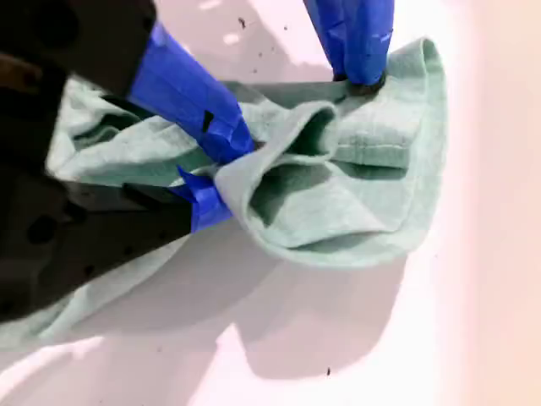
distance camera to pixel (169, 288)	17.5 cm
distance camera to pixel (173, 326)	16.6 cm
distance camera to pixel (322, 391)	15.1 cm
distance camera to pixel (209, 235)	18.8 cm
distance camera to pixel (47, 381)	15.9 cm
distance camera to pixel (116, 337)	16.5 cm
